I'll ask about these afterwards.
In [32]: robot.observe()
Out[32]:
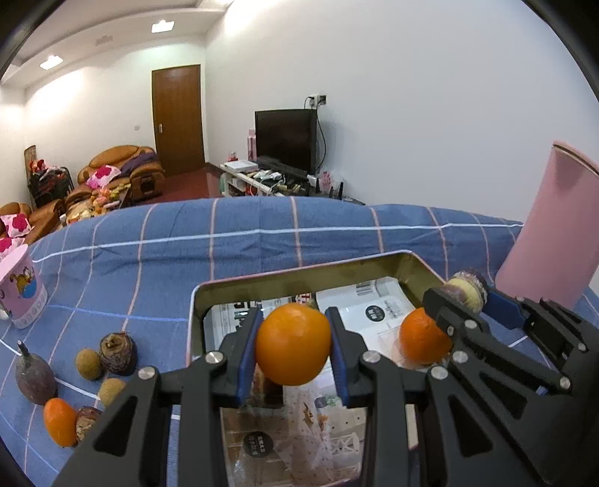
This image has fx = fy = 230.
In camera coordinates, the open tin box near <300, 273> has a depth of 19 cm.
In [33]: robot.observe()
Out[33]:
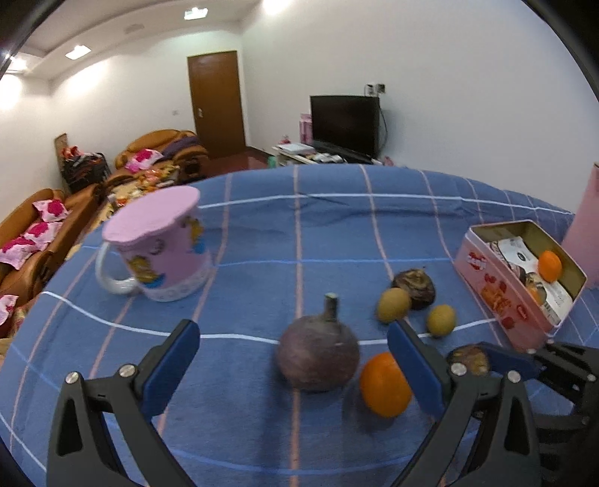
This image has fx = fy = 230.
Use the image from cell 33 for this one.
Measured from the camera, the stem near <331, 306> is 12 cm away.
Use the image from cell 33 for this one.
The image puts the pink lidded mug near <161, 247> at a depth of 16 cm.
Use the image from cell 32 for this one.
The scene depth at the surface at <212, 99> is 291 cm.
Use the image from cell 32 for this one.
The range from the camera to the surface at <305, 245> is 23 cm.
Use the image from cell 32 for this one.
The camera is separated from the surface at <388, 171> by 111 cm.
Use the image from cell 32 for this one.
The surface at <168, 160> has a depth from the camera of 338 cm.
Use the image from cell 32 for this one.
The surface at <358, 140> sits 119 cm from the camera.
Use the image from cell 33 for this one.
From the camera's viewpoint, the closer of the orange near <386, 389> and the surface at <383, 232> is the orange near <386, 389>.
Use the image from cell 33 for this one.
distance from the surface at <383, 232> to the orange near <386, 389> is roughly 19 cm
